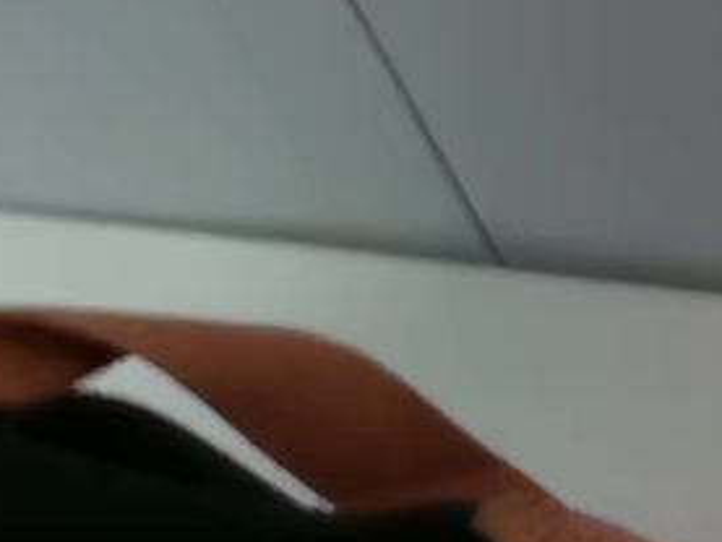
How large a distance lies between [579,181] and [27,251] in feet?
1.010

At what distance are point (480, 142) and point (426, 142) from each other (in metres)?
0.022

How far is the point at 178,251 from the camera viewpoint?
0.641 m

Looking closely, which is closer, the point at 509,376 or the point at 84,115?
the point at 509,376

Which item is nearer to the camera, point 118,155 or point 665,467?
point 665,467

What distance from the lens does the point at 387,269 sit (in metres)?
0.576

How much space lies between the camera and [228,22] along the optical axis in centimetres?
51.3

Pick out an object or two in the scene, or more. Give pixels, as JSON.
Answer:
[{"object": "handle", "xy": [217, 384]}]

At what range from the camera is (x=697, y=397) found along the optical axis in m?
0.476

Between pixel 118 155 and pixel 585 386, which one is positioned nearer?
pixel 585 386

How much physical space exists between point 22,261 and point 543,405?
0.295 meters

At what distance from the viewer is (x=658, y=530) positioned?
44.9 centimetres

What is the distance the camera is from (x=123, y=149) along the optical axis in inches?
24.23

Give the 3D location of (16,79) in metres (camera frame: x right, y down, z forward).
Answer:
(-0.137, -0.076, 0.618)

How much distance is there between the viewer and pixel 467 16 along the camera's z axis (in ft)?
1.485

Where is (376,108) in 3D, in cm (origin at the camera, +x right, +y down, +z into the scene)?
(0.5, -5.3, 51.2)

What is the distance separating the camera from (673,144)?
0.453 meters

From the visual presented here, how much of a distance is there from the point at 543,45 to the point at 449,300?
0.426 ft
